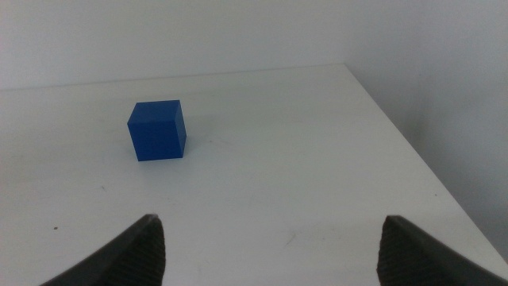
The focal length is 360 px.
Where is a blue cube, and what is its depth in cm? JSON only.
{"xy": [157, 131], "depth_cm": 39.3}
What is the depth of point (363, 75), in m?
0.656
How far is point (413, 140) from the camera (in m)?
0.691
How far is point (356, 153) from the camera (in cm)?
40.4
